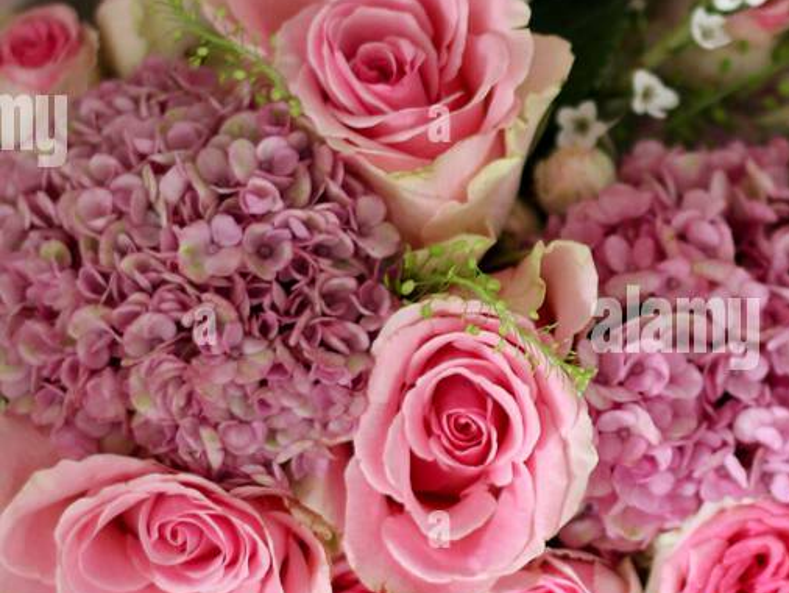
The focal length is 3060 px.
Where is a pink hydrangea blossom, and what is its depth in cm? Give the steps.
Location: (763, 361)
Edge pixels: (711, 152), (733, 495)
Apparent size = √((733 - 711)² + (495 - 152)²) = 344 px
True size ≈ 7.9 cm
Distance = focal length · true size / apparent size = 3060 · 7.9 / 344 = 70.3 cm
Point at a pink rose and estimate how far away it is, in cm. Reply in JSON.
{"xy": [460, 456], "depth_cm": 64.1}
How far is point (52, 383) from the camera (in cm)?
67.7
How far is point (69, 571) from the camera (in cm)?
64.4
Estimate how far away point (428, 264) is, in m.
0.672
